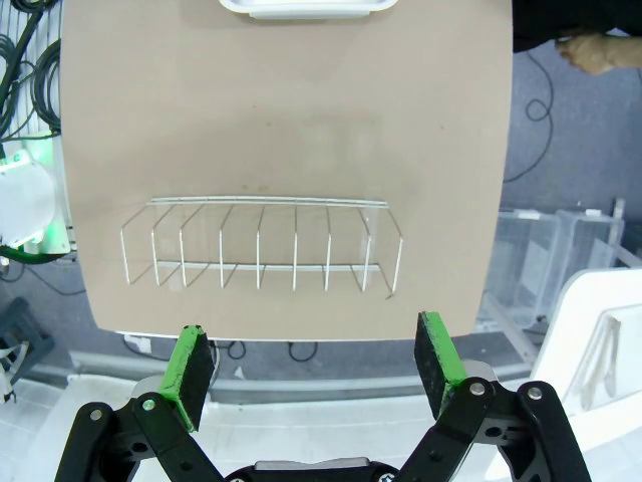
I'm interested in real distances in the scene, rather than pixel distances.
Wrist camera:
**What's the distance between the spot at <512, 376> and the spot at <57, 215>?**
Estimated: 203.5 centimetres.

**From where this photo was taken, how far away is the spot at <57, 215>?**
57.3 centimetres.

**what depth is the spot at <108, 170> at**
I'd say 41.7 centimetres.

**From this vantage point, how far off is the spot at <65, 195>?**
55.8 centimetres, roughly.

